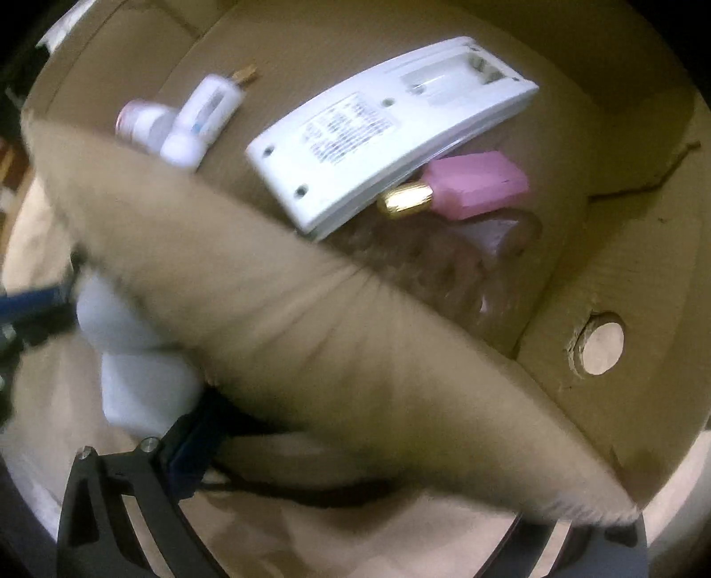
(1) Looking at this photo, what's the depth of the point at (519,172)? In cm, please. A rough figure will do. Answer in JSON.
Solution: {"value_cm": 9}
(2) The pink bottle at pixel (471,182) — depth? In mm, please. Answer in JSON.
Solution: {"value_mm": 83}
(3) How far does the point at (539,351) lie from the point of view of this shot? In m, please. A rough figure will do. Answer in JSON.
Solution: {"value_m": 0.09}
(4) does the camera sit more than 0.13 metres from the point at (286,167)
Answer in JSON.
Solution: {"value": false}
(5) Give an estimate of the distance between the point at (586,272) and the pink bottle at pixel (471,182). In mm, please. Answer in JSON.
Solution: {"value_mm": 61}
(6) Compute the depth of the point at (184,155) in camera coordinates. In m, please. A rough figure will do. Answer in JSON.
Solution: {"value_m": 0.10}
